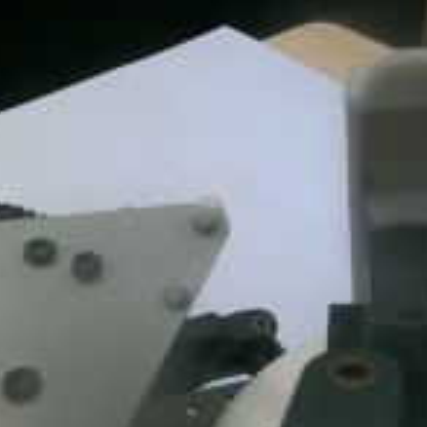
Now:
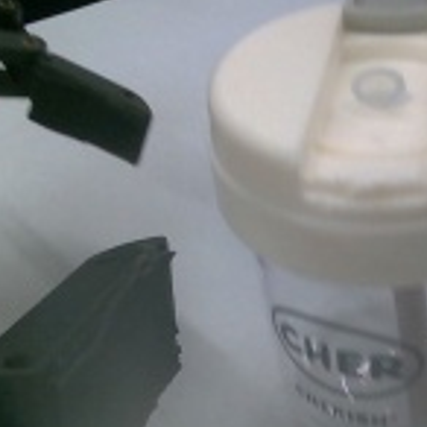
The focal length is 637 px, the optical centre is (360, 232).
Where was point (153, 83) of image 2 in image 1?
hidden
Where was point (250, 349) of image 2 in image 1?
out of view
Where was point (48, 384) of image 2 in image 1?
on the gripper
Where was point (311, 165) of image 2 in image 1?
out of view
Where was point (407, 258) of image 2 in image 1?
out of view
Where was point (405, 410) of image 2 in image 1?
out of view
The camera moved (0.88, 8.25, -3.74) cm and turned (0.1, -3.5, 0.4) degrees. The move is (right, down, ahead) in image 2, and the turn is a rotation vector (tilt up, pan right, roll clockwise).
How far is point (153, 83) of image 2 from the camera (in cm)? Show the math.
Match in image 1: hidden, so can't triangulate
Estimated depth ≈ 37.8 cm
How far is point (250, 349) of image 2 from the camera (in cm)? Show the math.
Match in image 1: out of view, so can't triangulate
Estimated depth ≈ 22.7 cm
